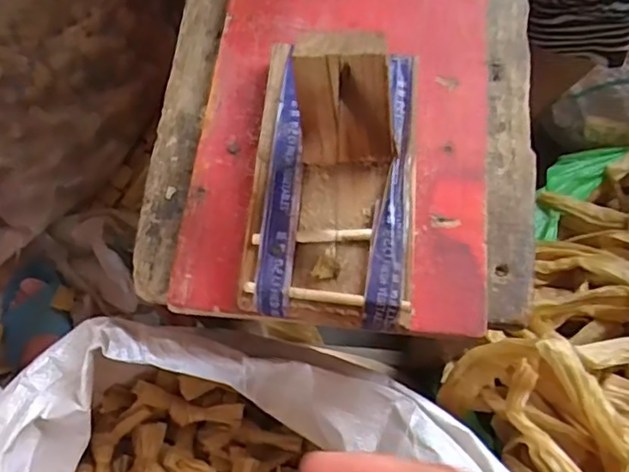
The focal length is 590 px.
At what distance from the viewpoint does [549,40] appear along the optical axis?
0.581 m

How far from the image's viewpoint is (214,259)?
32.5 cm

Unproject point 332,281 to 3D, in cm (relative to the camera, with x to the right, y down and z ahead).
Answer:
(0.9, 2.3, 29.6)

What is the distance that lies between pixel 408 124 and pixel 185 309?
0.158 m

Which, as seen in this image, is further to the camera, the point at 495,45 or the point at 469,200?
the point at 495,45

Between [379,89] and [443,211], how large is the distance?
8.7cm

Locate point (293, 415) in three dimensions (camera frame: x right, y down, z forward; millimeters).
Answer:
(-15, 129, 425)

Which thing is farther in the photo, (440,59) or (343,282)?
(440,59)

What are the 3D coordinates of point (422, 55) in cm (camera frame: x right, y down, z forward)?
(6.7, -11.3, 36.8)

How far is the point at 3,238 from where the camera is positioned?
768mm

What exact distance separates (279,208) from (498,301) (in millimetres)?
129

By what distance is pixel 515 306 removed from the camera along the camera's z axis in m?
0.321

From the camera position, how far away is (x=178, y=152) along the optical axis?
360mm

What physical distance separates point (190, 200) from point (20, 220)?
1.693 ft

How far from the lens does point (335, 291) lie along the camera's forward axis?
0.968 ft

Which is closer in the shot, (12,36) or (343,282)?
(343,282)

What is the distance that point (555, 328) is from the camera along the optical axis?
1.787 ft

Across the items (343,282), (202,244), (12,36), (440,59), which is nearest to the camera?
(343,282)

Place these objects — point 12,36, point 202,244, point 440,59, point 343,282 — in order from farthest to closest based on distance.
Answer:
point 12,36, point 440,59, point 202,244, point 343,282

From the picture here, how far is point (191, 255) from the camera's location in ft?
1.067

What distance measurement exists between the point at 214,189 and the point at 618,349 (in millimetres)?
354

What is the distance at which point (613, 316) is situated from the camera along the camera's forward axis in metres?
0.540

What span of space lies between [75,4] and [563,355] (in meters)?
0.662
